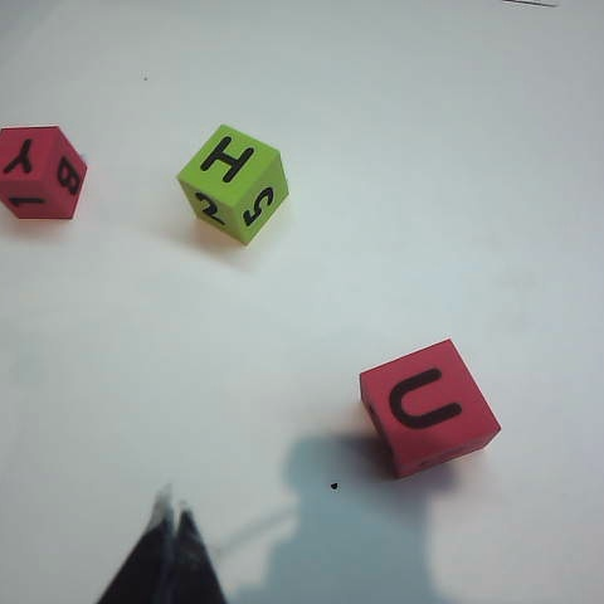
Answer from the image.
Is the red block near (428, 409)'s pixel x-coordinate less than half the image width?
no
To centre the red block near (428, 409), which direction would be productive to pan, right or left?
right
